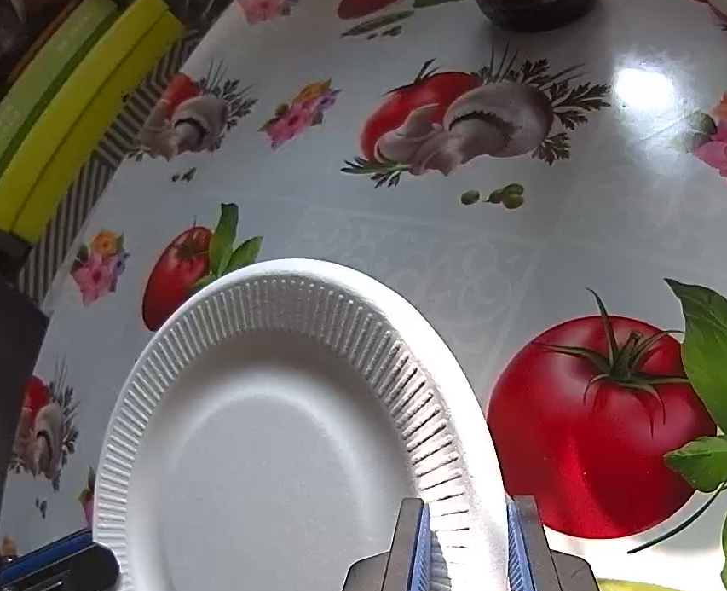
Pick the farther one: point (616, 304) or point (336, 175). point (336, 175)
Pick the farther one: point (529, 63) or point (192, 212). point (192, 212)
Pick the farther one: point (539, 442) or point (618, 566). point (539, 442)
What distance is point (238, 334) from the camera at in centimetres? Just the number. 18.1
